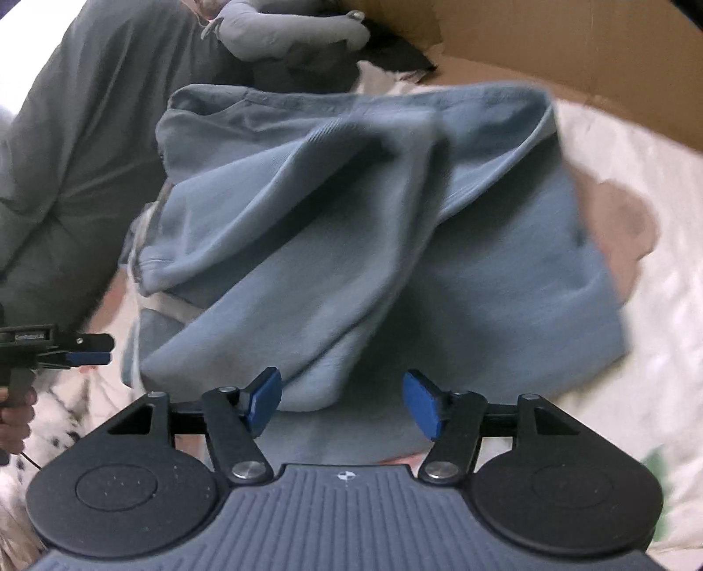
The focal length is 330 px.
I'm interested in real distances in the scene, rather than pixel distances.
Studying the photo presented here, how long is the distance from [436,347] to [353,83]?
381 millimetres

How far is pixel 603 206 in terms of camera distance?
0.228 metres

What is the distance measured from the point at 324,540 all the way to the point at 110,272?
26.31 inches

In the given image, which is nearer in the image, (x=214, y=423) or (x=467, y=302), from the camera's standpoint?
(x=214, y=423)

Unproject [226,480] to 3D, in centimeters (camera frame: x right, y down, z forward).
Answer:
(-2.4, 3.5, 5.2)

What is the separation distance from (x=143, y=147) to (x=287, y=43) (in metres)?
0.315

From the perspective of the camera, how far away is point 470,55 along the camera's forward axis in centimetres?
43.2

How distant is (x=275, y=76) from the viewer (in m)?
0.397

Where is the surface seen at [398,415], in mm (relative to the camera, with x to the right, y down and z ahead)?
(33, 82, 216)

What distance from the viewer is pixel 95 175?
0.423m

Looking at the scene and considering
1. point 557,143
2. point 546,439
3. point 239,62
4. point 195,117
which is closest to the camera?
point 546,439

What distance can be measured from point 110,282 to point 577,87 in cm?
88.8

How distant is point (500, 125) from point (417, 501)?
322 mm

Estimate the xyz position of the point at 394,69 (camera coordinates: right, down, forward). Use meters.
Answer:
(0.070, -0.375, 0.430)

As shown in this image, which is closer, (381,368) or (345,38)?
(381,368)

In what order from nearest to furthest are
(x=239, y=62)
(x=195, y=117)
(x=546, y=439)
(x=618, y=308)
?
(x=546, y=439)
(x=618, y=308)
(x=195, y=117)
(x=239, y=62)

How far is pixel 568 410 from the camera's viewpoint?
0.593 ft

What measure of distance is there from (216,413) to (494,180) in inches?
9.48

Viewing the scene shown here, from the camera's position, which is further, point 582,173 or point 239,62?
point 239,62

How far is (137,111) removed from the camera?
0.411 metres

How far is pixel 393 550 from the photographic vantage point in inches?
1.46

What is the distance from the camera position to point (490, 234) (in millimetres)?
239

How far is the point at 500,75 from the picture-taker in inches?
15.43
